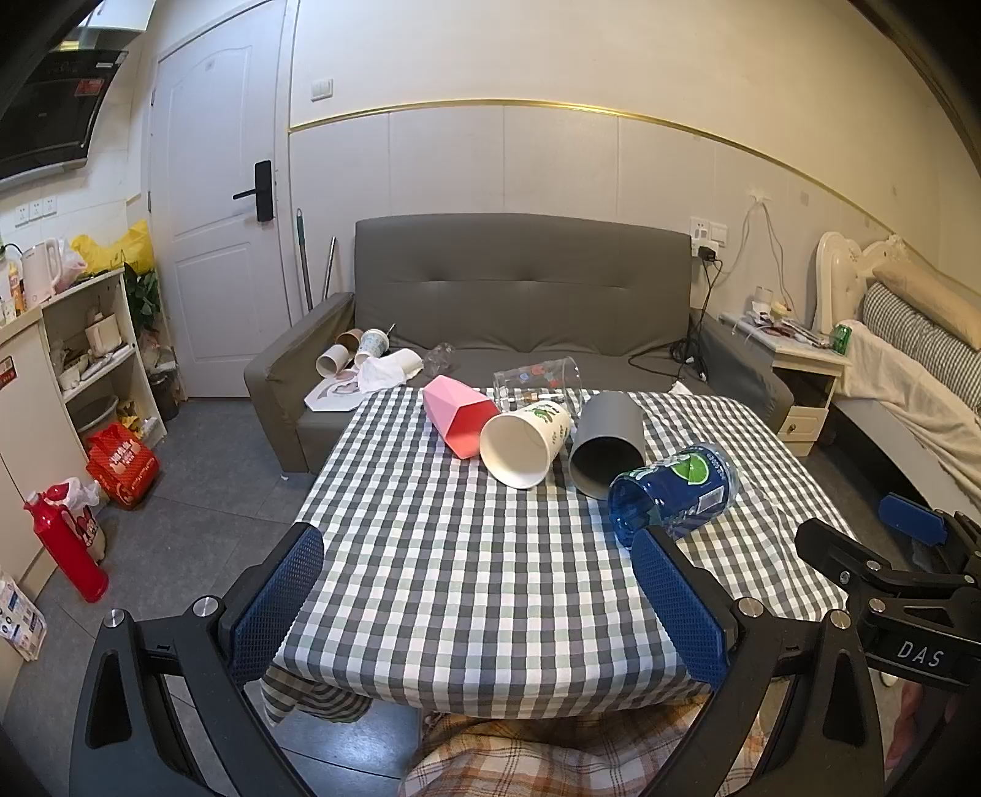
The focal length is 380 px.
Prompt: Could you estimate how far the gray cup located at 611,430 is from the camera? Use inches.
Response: Approximately 12.3 inches.

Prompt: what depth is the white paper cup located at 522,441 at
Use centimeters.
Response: I'd estimate 33.9 centimeters.

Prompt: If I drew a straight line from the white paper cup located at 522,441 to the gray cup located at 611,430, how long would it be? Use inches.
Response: Around 3.2 inches.

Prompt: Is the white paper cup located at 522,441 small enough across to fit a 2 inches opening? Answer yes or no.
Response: no

